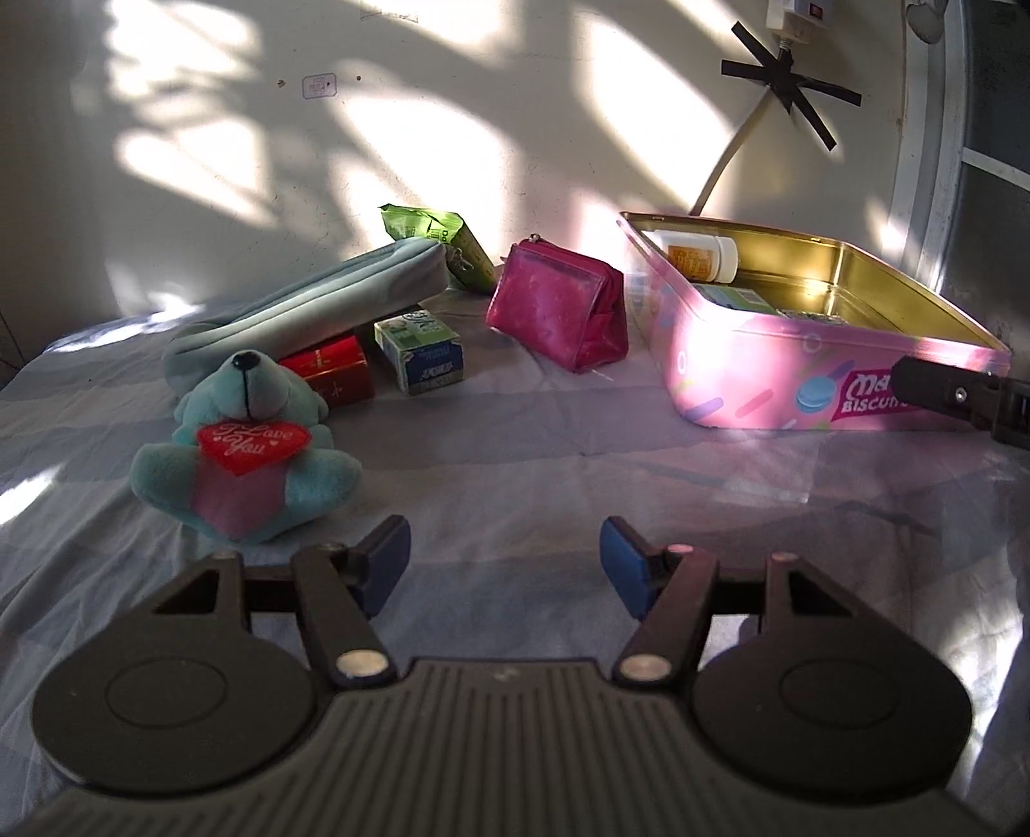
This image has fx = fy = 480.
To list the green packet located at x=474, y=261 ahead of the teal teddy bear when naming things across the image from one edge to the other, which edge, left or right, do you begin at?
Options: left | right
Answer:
right
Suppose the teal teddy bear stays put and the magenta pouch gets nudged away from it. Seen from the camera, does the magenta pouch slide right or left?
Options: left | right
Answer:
right
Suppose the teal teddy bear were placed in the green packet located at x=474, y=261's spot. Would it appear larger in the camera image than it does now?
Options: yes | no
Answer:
no
